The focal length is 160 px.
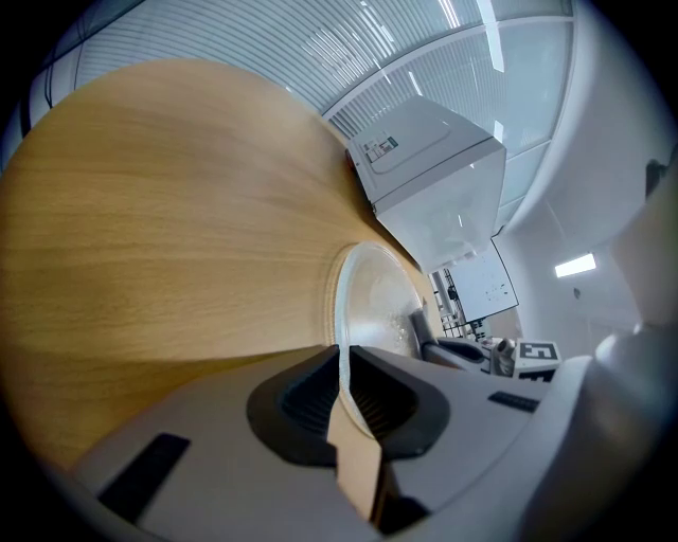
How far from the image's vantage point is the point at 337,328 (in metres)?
0.130

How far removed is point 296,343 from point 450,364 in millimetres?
207

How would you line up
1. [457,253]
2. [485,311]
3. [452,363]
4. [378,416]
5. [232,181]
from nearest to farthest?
[378,416]
[232,181]
[452,363]
[457,253]
[485,311]

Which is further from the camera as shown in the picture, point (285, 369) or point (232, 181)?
point (232, 181)

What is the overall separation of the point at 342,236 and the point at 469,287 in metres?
2.771

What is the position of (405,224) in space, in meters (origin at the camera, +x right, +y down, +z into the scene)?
(0.124, -0.087, 0.286)

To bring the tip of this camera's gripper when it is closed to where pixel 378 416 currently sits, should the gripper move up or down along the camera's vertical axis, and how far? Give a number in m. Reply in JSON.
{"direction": "down", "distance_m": 0.032}

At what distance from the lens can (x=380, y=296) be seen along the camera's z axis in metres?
0.196

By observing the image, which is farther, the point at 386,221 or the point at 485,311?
the point at 485,311

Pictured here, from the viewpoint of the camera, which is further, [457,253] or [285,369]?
[457,253]

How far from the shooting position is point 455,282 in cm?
224.6

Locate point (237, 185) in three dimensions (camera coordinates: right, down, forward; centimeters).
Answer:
(-7.8, -6.5, 10.1)

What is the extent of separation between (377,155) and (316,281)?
307mm

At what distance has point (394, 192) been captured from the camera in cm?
24.2

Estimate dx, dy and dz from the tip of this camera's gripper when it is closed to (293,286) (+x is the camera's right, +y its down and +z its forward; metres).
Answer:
(-0.041, -0.042, 0.001)

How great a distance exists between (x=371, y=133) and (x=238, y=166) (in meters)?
0.356

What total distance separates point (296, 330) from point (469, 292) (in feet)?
9.346

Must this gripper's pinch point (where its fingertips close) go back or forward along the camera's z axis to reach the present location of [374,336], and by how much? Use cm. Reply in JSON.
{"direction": "forward", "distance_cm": 4.7}

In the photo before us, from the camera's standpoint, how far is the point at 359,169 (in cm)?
31.2

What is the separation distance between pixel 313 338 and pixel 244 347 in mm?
48

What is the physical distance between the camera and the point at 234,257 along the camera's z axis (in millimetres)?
85

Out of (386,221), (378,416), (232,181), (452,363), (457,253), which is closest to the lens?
(378,416)

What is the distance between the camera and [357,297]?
158mm

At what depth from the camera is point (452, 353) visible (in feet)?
0.615

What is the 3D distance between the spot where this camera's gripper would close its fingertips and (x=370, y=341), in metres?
0.048

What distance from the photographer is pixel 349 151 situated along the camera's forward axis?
14.46 inches

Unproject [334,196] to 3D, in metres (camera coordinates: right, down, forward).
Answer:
(-0.009, -0.109, 0.223)
